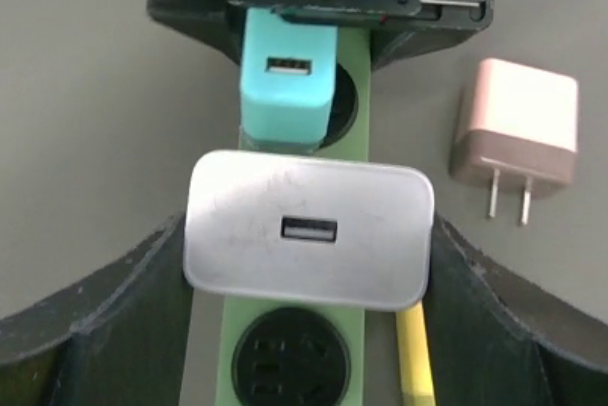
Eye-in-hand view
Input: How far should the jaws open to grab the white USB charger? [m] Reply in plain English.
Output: To fit around the white USB charger, the fingers should spread 0.031 metres.
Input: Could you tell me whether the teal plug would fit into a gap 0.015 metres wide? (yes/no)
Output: No.
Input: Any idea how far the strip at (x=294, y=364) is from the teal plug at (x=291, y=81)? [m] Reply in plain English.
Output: A string stretched from the strip to the teal plug would measure 0.083 metres.
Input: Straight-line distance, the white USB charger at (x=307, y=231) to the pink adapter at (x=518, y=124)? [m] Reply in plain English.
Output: Measured in 3D, the distance from the white USB charger to the pink adapter is 0.123 metres.
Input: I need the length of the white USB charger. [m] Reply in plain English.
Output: The real-world length of the white USB charger comes to approximately 0.052 metres.
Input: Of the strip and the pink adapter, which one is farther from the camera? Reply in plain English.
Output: Between the pink adapter and the strip, the object deeper in the scene is the pink adapter.
